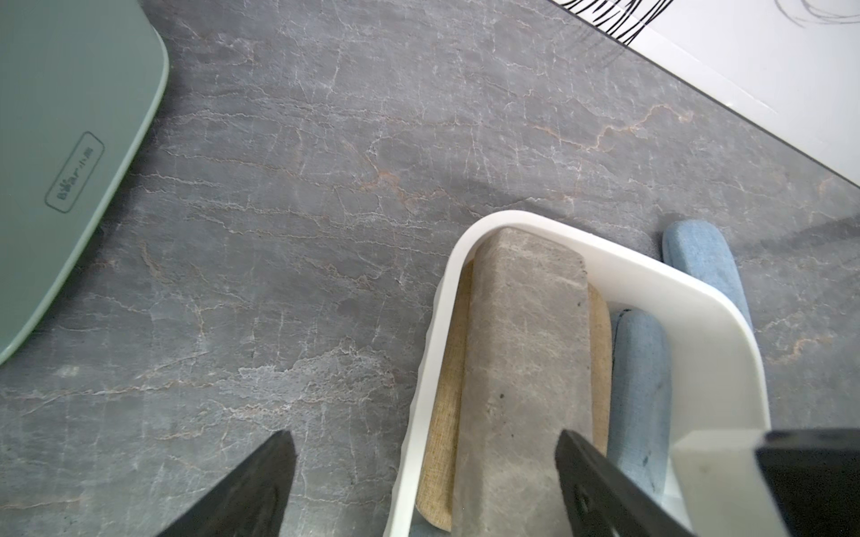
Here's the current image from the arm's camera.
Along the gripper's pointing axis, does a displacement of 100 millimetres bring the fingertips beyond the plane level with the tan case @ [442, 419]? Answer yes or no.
yes
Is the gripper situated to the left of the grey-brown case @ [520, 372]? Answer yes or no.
yes
